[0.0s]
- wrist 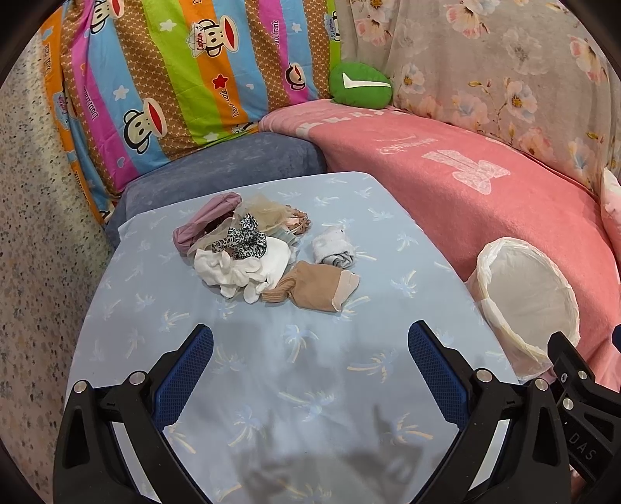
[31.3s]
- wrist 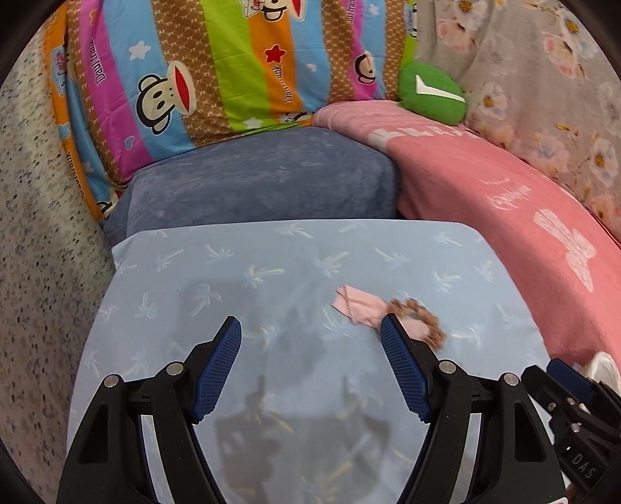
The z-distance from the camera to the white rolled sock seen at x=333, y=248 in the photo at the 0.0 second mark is 33 cm.
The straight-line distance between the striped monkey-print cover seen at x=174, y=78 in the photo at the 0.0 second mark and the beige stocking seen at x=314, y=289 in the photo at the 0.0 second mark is 94 cm.
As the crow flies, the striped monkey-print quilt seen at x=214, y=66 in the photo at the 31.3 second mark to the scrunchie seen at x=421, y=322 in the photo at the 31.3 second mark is 78 cm.
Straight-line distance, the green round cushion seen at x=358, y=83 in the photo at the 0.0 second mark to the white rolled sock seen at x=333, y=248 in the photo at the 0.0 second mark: 117 cm.
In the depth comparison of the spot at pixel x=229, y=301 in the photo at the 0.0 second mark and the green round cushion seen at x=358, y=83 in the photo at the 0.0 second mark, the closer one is the spot at pixel x=229, y=301 in the photo at the 0.0 second mark.
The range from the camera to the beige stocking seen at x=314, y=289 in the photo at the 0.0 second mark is 30 cm.
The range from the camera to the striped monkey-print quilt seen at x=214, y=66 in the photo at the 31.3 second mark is 48 cm.
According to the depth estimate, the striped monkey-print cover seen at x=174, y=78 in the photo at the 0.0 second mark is 59 cm from the camera.
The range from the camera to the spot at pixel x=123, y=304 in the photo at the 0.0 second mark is 32 cm.
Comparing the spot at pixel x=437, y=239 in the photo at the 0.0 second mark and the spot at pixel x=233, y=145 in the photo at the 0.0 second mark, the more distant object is the spot at pixel x=233, y=145 in the photo at the 0.0 second mark.
